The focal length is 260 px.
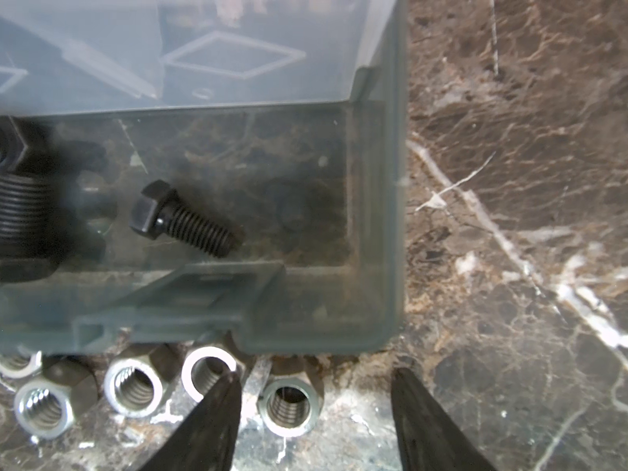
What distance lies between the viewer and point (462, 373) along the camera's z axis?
0.361 feet

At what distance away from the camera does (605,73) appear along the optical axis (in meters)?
0.094

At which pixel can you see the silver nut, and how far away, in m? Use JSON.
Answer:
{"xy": [287, 403], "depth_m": 0.113}

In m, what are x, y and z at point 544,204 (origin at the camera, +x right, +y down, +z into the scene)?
(0.089, -0.011, 0.101)

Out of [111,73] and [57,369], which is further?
[57,369]

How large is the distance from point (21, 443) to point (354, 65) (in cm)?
20.3

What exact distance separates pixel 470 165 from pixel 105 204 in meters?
0.144

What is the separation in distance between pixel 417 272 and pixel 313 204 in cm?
4.9

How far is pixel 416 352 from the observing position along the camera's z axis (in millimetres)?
110

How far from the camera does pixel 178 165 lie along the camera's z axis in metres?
0.104

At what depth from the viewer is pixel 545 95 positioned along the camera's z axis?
0.096 meters

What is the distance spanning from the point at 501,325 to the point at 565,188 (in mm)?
55

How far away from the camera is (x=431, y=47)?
9.6 centimetres

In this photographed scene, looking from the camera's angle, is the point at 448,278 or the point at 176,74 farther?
the point at 448,278

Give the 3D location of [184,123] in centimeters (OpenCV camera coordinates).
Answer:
(-5.0, -4.0, 10.2)

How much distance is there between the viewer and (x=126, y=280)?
4.37 inches

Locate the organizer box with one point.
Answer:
(375, 212)

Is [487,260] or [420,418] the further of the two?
[487,260]

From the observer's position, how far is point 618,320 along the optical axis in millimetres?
104
